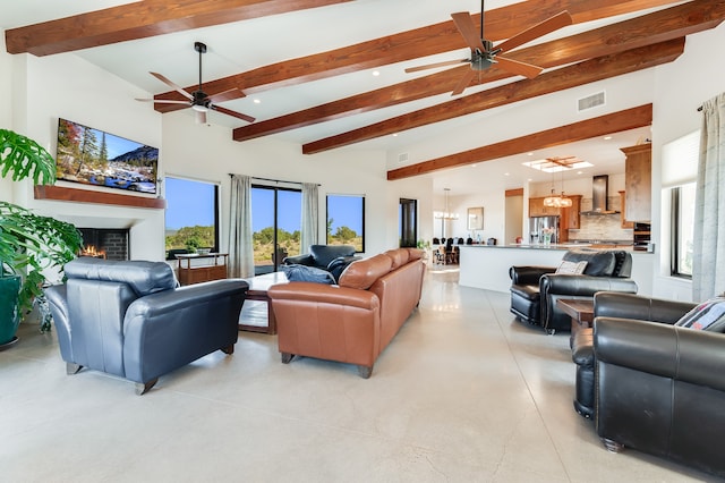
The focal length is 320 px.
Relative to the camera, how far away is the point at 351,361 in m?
2.56

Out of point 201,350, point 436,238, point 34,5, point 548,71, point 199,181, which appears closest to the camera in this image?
point 201,350

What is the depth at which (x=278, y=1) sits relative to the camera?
2.68 meters

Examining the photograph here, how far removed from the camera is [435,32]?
3475 millimetres

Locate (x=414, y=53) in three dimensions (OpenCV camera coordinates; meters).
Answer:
(0.57, -2.06, 3.57)

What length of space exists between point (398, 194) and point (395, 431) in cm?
766

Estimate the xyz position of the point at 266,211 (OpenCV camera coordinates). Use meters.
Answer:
(-2.21, -0.69, 7.46)

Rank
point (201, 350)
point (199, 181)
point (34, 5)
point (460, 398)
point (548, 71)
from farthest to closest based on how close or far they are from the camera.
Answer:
1. point (199, 181)
2. point (548, 71)
3. point (34, 5)
4. point (201, 350)
5. point (460, 398)

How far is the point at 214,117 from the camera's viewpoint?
19.9 ft

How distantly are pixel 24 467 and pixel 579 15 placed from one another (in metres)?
5.02

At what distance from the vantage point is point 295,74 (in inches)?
160

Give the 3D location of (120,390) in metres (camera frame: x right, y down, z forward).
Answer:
(-1.74, 1.07, 2.33)

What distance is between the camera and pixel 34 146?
321 centimetres

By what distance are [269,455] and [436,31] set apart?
4009 mm

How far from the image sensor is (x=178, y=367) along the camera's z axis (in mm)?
2486

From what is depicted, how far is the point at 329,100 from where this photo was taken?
5.42 m

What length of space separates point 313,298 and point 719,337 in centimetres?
227

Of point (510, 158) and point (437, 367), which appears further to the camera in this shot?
point (510, 158)

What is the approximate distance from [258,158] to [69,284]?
523cm

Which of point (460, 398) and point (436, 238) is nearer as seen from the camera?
point (460, 398)

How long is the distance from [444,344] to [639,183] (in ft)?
13.3

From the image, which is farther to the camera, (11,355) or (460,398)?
(11,355)

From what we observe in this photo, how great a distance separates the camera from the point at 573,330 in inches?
114
